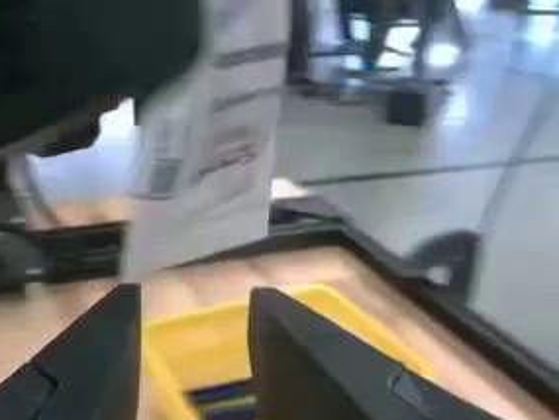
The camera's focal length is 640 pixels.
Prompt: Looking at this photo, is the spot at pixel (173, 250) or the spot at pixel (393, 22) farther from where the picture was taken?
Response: The spot at pixel (393, 22)

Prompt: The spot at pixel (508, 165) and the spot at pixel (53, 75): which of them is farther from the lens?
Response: The spot at pixel (508, 165)

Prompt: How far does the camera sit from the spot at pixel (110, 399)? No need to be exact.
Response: About 3 inches

